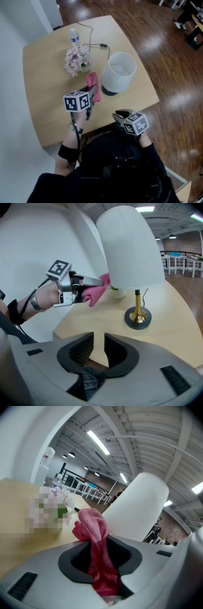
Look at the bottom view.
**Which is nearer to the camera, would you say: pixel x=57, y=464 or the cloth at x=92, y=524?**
cloth at x=92, y=524

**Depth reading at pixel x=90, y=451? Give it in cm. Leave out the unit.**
328

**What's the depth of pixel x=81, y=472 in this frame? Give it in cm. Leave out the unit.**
513

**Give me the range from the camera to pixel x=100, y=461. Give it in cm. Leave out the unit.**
413

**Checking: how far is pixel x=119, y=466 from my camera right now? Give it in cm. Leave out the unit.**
361

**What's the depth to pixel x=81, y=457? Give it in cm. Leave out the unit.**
432

